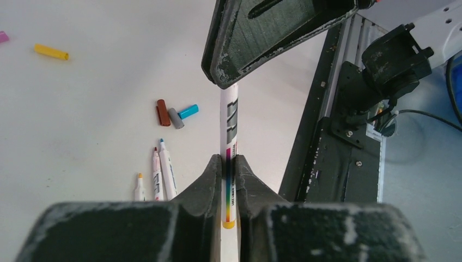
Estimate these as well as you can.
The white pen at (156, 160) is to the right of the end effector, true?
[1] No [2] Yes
1

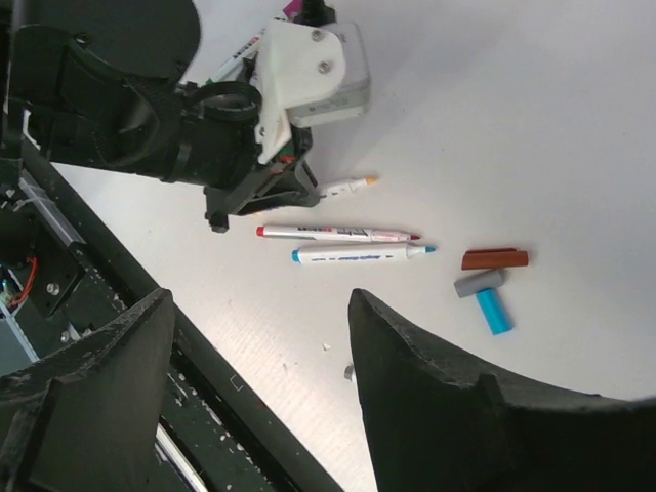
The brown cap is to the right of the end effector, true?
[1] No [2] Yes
2

